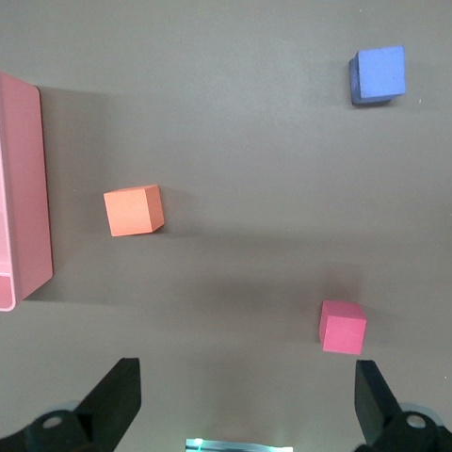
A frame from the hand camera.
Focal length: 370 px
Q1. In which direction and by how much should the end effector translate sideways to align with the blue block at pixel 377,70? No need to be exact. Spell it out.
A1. one hundred forty-five millimetres to the right

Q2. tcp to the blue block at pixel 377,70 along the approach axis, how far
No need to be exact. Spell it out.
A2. three hundred twenty-eight millimetres

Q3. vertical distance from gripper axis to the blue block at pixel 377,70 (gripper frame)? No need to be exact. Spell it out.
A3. two hundred forty-one millimetres up

